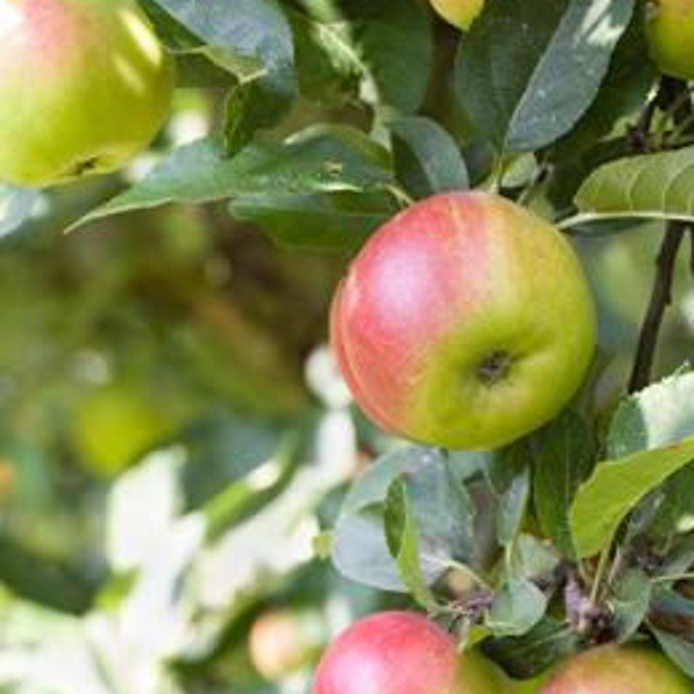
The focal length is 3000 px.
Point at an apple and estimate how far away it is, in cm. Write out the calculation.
Location: (463, 321)
Opposite edges: (342, 372), (583, 273)
Size in the image = √((583 − 342)² + (372 − 273)²) = 261 px
Actual size ≈ 7.0 cm
Depth = focal length × actual size / size in the image = 3000 × 7.0 / 261 = 80.5 cm
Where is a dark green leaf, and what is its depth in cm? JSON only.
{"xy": [548, 33], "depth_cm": 84.6}
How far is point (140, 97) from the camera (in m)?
0.84
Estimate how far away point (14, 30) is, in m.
0.82
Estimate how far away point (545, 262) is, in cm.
81.4
